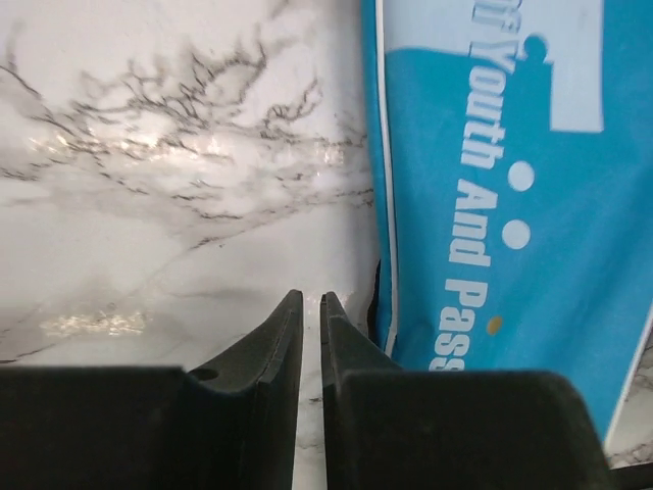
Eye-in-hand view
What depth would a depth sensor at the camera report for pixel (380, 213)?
174 mm, roughly.
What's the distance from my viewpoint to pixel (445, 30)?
It's about 159 mm away.
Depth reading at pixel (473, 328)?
I'd estimate 163 mm.
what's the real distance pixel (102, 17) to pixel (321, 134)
Best guess: 97 mm.
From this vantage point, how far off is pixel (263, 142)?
Looks like 176 mm.
